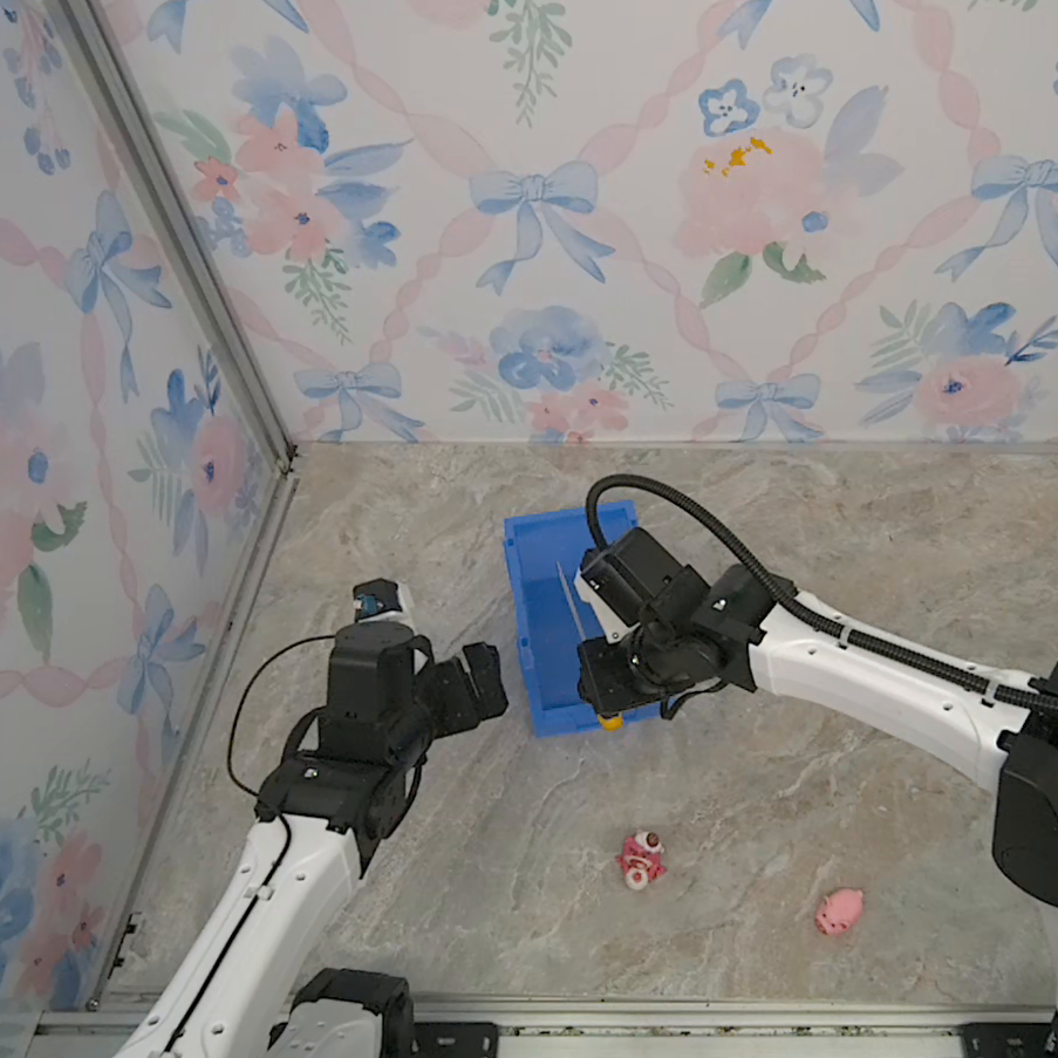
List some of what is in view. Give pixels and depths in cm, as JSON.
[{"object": "red white small toy", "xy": [641, 860], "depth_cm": 82.9}, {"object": "pink pig toy", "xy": [839, 910], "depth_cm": 82.3}]
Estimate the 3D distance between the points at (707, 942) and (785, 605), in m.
0.410
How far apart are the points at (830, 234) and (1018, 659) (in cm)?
53.9
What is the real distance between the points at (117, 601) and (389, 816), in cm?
49.9
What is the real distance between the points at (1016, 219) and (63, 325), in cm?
99.9
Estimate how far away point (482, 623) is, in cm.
104.5
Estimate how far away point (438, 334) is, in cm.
111.4
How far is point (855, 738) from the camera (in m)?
0.952
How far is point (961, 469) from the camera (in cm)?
120.9
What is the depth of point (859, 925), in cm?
83.1
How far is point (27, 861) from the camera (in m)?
0.757
